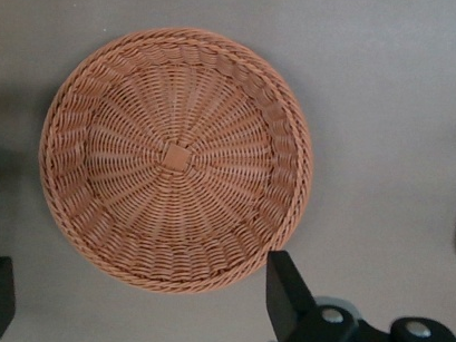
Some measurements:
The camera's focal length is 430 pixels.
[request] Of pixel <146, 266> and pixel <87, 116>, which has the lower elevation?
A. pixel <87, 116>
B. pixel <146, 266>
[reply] A
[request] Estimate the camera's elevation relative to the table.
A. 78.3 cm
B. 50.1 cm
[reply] B
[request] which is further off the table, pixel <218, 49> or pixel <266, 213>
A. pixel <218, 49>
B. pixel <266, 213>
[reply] A
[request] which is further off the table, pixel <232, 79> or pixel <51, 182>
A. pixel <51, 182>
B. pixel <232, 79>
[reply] A
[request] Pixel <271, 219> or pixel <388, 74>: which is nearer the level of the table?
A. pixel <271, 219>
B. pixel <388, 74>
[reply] B
